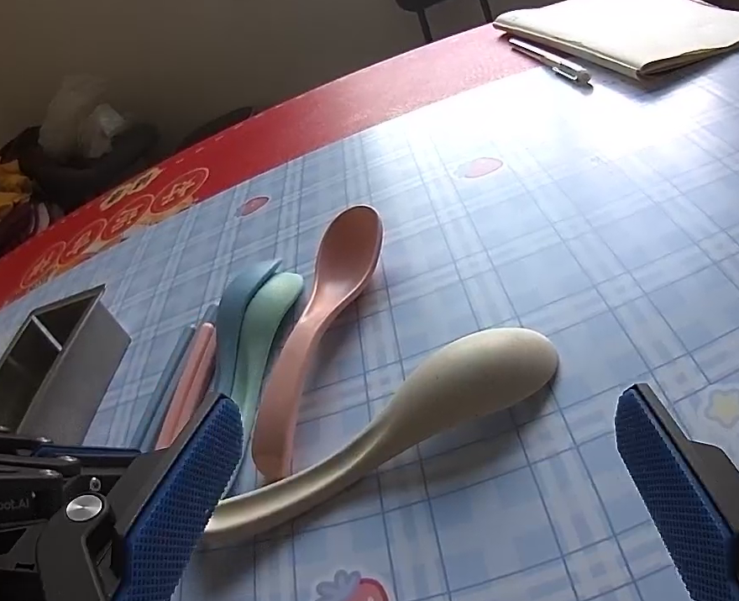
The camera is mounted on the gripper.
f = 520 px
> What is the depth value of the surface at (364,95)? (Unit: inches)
Its depth is about 19.6 in.
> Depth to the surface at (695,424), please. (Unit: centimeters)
Close to 13.8 cm.
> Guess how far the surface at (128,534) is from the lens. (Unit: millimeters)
It's 72 mm away.
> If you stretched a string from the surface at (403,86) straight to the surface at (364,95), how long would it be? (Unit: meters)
About 0.046 m, straight-line.
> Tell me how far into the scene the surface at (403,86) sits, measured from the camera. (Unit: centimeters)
The depth is 47.3 cm.
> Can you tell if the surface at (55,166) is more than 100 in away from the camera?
No
